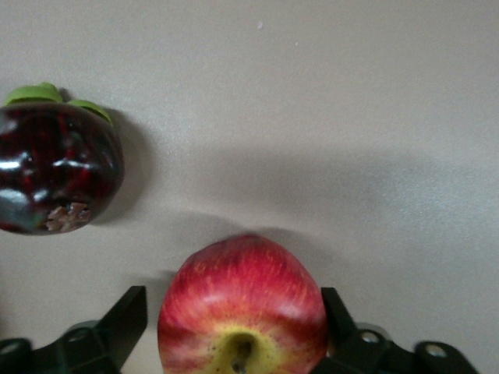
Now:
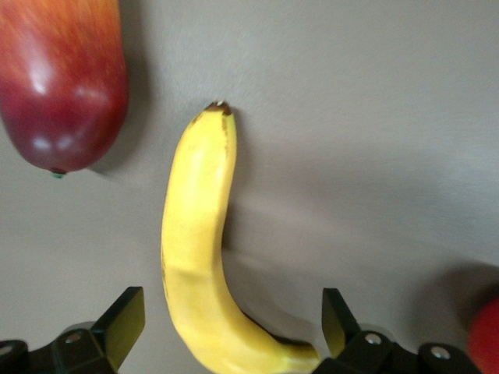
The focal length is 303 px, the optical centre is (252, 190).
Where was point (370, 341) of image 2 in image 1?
on the gripper
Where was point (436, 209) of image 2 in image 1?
out of view
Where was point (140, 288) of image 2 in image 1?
on the gripper
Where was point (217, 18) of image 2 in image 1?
[63, 276]
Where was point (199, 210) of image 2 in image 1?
out of view
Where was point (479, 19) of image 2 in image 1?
[325, 253]
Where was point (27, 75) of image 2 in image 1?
out of view
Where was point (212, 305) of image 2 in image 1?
out of view
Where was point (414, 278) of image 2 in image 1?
out of view
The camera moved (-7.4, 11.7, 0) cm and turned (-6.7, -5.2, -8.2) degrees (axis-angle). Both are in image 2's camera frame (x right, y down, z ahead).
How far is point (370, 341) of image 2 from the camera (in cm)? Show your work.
Match in image 1: it moves with the camera, so can't triangulate
Depth ≈ 10.3 cm
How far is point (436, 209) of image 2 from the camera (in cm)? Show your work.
Match in image 1: out of view, so can't triangulate
Depth ≈ 19.1 cm
